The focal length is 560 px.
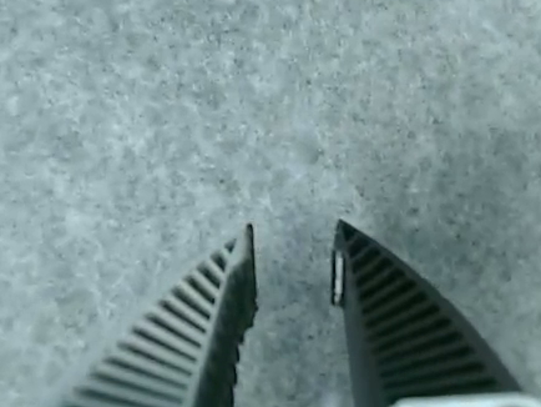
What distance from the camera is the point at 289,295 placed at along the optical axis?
154 millimetres

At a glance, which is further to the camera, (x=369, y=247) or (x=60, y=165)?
(x=60, y=165)

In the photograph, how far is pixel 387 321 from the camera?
3.85 inches

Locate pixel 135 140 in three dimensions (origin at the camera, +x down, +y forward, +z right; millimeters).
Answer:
(-16, 149, -35)

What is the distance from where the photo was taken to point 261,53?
0.152m

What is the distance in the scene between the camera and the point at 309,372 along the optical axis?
0.154 meters

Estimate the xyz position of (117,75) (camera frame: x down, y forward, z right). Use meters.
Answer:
(-0.033, 0.148, -0.039)

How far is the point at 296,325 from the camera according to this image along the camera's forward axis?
0.505 ft

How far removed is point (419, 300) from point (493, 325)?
7.1 centimetres

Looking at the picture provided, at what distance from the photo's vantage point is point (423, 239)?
0.157 metres

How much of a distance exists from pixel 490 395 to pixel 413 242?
8.0cm

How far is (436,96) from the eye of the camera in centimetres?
15.7

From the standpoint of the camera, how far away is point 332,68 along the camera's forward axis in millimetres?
154

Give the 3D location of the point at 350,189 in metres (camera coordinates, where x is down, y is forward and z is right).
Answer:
(-0.004, 0.155, 0.022)

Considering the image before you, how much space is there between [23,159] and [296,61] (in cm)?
7.4

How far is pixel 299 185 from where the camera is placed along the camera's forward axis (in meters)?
0.154

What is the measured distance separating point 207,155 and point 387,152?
0.163 feet

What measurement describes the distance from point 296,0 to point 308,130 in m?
0.036

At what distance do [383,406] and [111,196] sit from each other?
0.093 metres

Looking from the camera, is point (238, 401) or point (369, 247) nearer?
point (369, 247)
